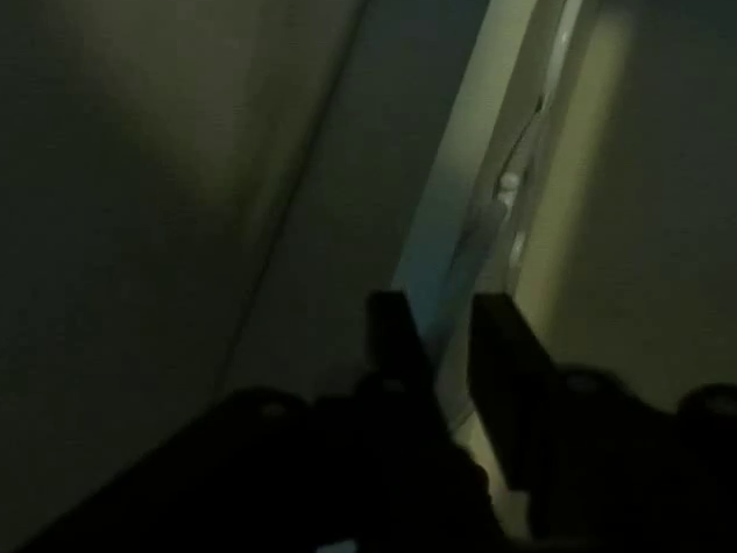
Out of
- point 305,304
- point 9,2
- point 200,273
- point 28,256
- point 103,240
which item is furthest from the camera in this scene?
point 305,304

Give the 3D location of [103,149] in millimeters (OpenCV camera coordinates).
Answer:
(-128, -61, 398)

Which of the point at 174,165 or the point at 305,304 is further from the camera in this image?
the point at 305,304

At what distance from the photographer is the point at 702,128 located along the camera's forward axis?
27.70 inches

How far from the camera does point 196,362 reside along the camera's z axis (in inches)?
23.46

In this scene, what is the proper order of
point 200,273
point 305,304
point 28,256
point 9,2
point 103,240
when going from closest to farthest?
point 9,2, point 28,256, point 103,240, point 200,273, point 305,304

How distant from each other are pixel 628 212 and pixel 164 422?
392mm

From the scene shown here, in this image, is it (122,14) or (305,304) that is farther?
(305,304)

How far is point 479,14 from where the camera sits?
2.416ft

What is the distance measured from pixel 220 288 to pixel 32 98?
0.283m

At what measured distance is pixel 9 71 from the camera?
31.5cm

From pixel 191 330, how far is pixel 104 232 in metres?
0.161

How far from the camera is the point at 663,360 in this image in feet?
2.154

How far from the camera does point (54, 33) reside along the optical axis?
1.096ft

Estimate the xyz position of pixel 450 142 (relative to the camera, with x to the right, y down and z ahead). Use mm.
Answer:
(23, -38, 245)

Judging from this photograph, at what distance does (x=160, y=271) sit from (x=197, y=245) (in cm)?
4.8

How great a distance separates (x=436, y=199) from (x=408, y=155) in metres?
0.463

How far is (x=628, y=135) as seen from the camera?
0.710 m

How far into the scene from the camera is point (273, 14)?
1.801 ft

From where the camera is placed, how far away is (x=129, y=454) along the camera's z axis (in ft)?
1.738

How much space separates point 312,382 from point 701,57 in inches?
16.31

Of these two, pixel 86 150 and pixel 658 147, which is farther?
pixel 658 147

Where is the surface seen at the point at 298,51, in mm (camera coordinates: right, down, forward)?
(-52, -165, 616)
